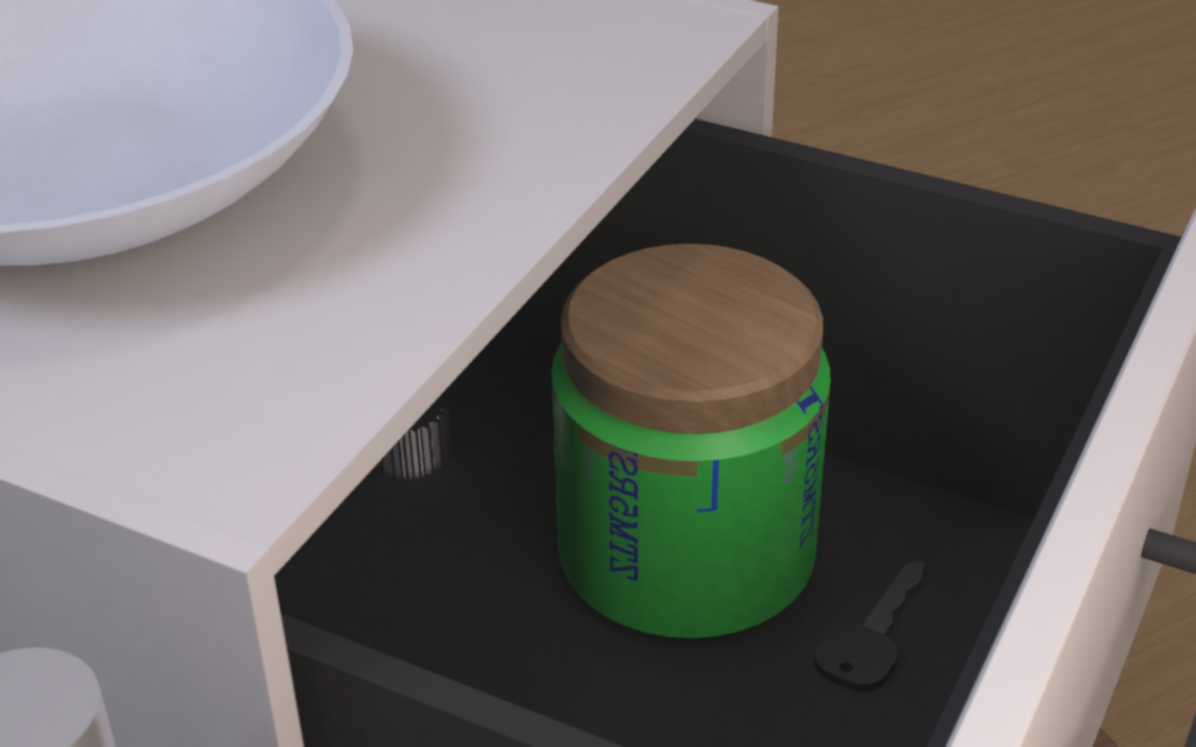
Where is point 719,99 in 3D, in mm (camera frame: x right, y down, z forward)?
(37, -84, 555)

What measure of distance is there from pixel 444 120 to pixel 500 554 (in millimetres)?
147

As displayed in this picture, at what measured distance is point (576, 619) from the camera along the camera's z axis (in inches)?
21.29

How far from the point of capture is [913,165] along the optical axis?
2.209m

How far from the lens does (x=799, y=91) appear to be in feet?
7.736

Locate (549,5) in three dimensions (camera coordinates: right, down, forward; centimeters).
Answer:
(-1.4, -11.0, 53.9)

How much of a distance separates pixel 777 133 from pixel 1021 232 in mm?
1780

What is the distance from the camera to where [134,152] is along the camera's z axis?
1.536 feet

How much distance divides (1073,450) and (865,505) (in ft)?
0.499

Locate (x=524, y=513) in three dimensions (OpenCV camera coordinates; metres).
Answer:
(-0.023, 0.045, 0.578)

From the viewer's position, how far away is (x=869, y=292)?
1.813ft

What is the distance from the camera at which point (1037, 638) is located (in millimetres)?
348

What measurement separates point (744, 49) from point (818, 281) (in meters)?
0.080

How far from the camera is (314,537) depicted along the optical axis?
57.0cm

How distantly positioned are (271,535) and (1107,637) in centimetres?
20.9

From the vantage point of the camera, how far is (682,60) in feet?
1.678

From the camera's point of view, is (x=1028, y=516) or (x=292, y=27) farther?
(x=1028, y=516)

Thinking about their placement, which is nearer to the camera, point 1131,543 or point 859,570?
point 1131,543

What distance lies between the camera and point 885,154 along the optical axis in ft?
7.319

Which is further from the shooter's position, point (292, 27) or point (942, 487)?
point (942, 487)

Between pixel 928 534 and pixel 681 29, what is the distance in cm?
17.5

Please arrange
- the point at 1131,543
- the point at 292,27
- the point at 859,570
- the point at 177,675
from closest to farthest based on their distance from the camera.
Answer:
the point at 177,675 < the point at 1131,543 < the point at 292,27 < the point at 859,570

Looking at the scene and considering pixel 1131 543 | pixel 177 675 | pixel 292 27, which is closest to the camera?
pixel 177 675
